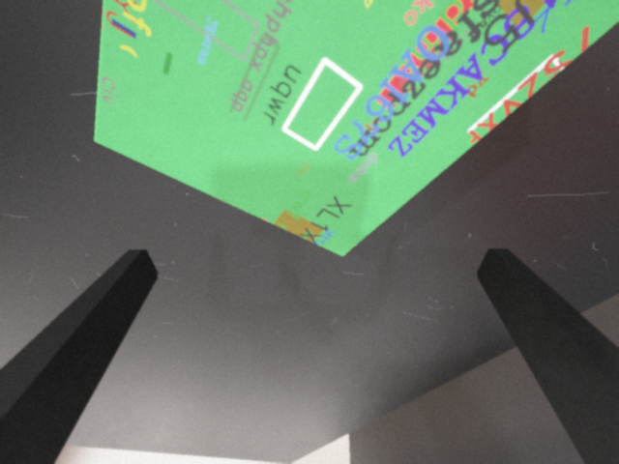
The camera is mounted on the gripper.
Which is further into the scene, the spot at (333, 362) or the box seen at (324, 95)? The spot at (333, 362) sits farther back.
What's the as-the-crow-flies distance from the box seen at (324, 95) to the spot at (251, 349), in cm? Straight line: 28.8 centimetres.
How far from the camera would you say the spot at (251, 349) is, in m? 0.294 metres, roughly.
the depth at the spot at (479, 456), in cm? Around 59.1 centimetres.
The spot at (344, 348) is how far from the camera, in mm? Close to 281 millimetres.
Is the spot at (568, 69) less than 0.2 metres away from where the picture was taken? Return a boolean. True
